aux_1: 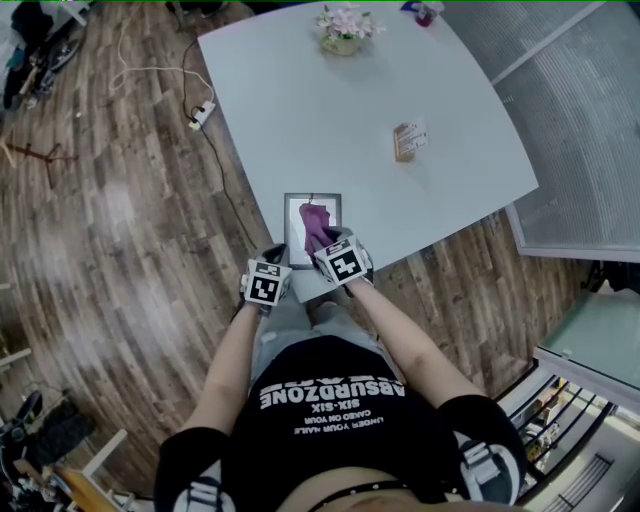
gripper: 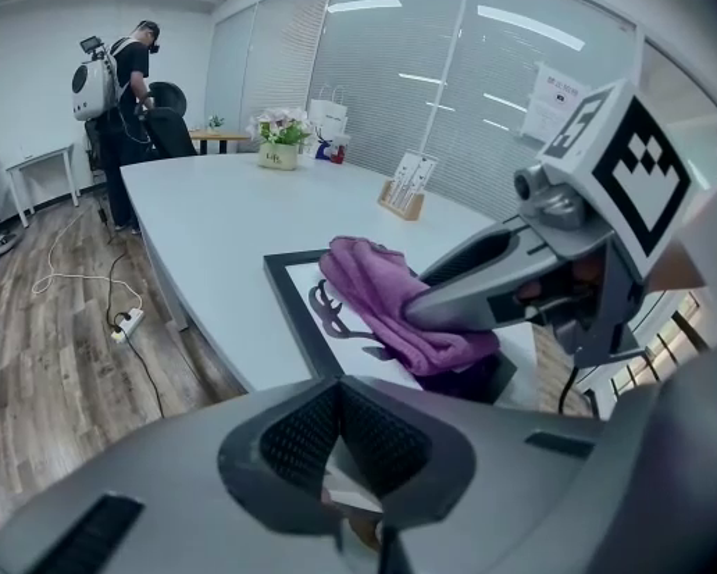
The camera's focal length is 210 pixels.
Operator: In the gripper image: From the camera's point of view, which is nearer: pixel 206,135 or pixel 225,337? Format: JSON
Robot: {"answer": "pixel 225,337"}
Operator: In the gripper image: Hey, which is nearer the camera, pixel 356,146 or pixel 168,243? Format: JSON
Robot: {"answer": "pixel 168,243"}
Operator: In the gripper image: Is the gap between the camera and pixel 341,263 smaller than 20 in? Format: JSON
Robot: {"answer": true}
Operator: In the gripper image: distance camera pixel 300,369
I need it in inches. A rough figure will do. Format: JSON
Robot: {"answer_in": 5}
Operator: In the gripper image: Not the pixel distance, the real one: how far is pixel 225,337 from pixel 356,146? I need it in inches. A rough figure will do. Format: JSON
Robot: {"answer_in": 67}
